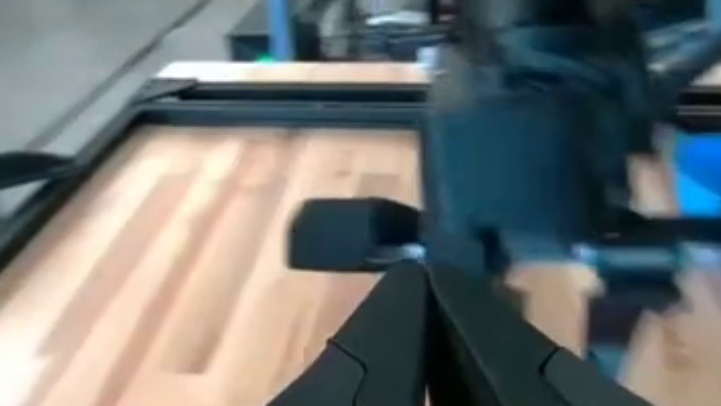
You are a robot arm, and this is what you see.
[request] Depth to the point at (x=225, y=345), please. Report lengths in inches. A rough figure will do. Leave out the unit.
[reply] 17
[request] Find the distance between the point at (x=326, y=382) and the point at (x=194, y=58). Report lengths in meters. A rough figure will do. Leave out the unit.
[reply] 3.35
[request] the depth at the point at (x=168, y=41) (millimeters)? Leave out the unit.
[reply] 3495
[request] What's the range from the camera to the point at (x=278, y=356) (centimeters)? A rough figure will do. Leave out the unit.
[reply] 41
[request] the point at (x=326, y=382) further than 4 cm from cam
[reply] Yes
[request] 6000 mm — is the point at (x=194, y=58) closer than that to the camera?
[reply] Yes
